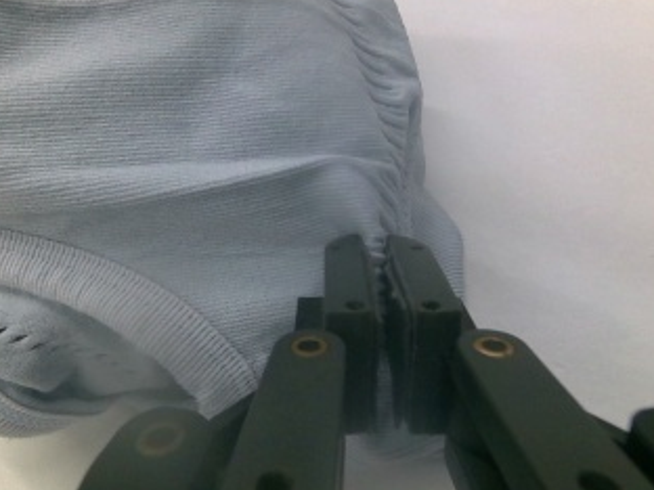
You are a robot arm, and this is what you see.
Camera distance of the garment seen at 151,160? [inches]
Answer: Estimated at 3.6 inches.
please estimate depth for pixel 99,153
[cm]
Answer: Roughly 8.9 centimeters.
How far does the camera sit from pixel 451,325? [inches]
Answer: It's 3.0 inches away.
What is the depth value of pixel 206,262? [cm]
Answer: Around 9.5 centimeters.
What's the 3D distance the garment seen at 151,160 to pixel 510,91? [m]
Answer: The distance is about 0.173 meters.
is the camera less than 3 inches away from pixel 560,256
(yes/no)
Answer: No
